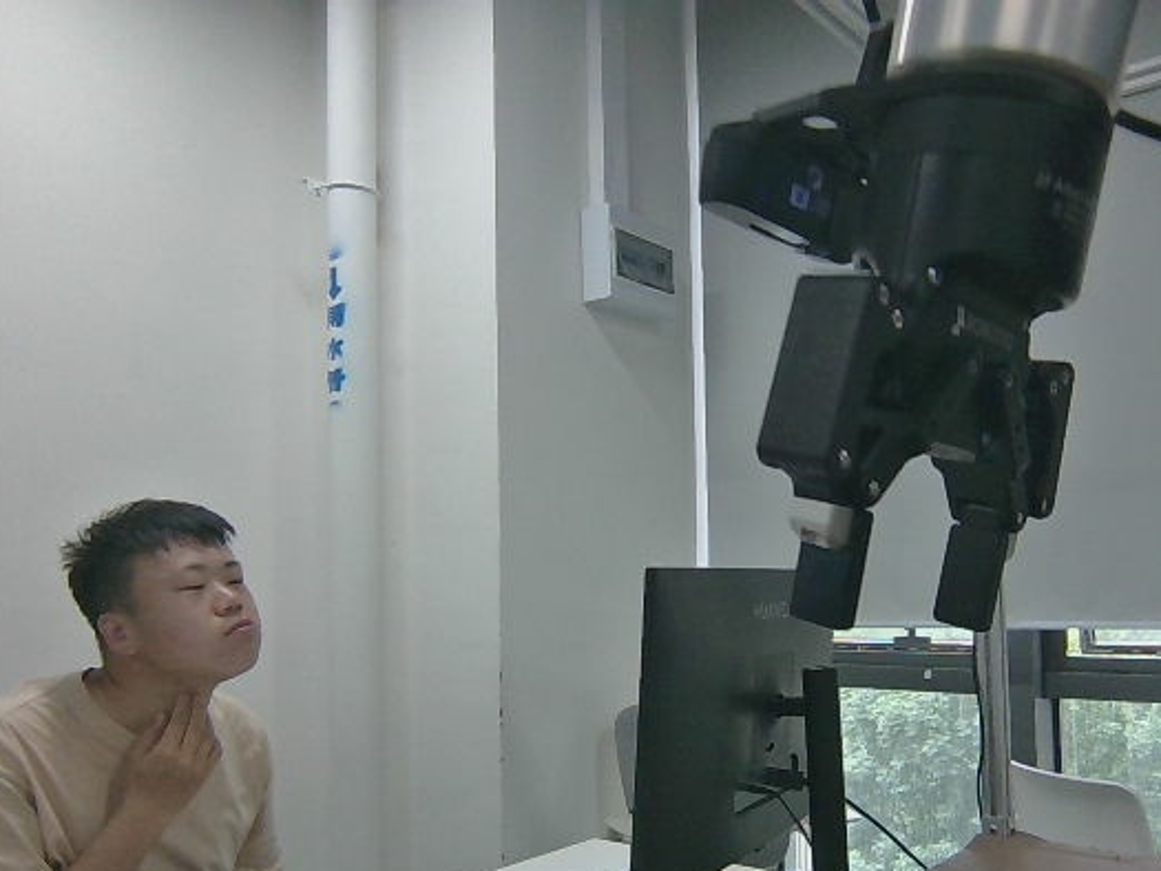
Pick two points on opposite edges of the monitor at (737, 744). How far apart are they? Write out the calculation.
Physical size: about 31.5 cm
Edge pixels: (737, 569), (737, 861)
Size in pixels = 861 - 569 = 292 px
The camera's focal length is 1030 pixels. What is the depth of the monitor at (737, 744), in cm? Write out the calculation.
Distance from the camera = focal length * physical size / size in pixels = 1030 * 31.5 / 292 = 111.1 cm
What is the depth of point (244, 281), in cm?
253.6
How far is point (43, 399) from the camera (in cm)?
216.3
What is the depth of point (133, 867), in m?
1.261
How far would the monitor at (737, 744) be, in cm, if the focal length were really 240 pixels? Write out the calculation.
Distance from the camera = focal length * physical size / size in pixels = 240 * 31.5 / 292 = 25.9 cm
